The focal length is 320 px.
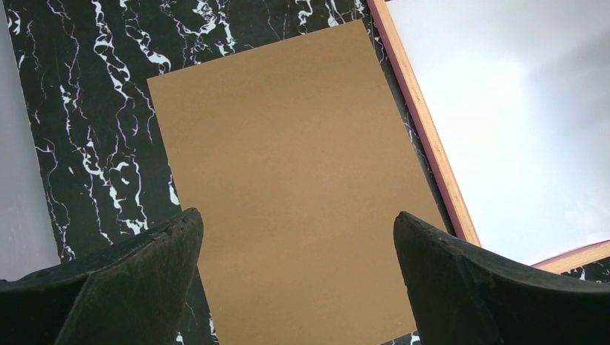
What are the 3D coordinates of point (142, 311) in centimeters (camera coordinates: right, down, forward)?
(-4.8, 4.1, 9.4)

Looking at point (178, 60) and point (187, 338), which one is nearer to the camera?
point (187, 338)

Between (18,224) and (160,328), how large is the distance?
1.227 ft

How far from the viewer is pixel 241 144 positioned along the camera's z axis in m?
0.409

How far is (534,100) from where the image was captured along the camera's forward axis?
0.444 m

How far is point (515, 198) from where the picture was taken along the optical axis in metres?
0.415

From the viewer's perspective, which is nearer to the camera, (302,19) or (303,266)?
(303,266)

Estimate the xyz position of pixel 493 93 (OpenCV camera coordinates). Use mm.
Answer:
(260, -109, 443)

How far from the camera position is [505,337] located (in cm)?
6.8

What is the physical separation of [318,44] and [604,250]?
0.451 meters

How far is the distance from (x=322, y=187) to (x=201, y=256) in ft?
0.552

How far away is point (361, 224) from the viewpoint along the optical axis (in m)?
0.396

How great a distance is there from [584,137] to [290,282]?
441mm

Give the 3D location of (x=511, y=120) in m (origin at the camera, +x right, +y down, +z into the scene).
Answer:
(0.281, -0.070, 0.437)

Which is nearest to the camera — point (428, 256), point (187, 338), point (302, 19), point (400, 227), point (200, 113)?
point (428, 256)

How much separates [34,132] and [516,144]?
62.9 centimetres

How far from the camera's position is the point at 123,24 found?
436 millimetres

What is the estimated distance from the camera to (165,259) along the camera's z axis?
0.109m

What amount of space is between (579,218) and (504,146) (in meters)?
0.129

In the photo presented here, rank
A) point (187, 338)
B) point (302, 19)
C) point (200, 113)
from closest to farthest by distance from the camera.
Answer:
point (187, 338), point (200, 113), point (302, 19)

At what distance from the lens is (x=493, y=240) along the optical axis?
402mm

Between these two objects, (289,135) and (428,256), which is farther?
(289,135)

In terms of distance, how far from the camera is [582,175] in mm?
427
